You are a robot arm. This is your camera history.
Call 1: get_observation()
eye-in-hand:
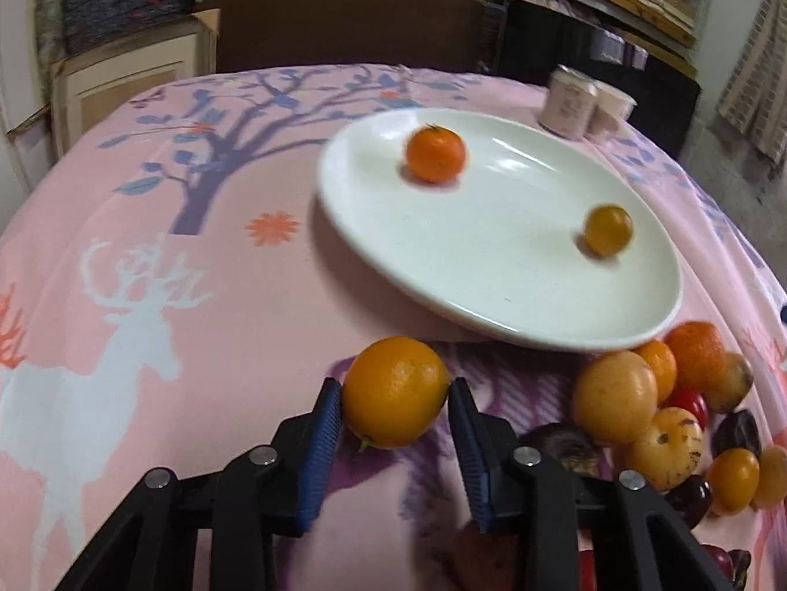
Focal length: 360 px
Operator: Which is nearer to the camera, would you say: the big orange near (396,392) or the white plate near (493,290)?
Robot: the big orange
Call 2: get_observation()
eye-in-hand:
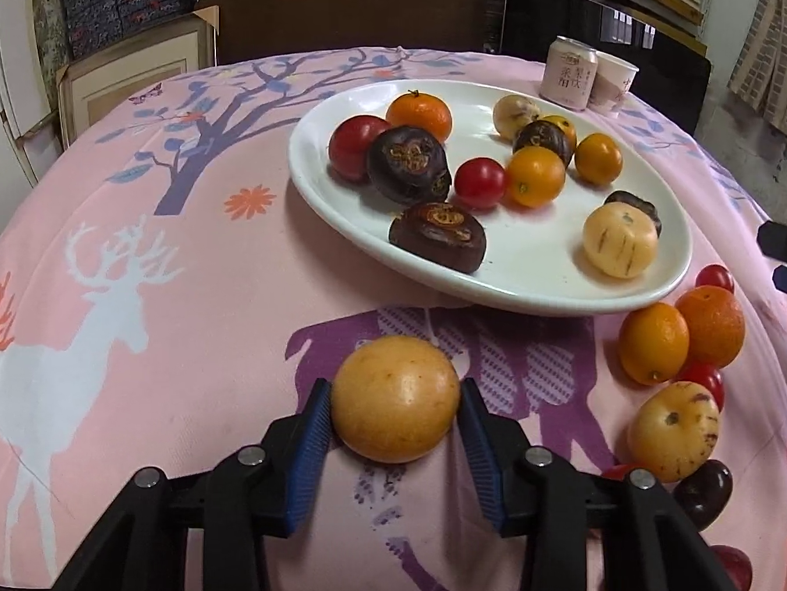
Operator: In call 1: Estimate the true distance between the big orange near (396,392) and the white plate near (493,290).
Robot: roughly 101 mm
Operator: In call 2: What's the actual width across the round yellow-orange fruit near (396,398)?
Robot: roughly 41 mm
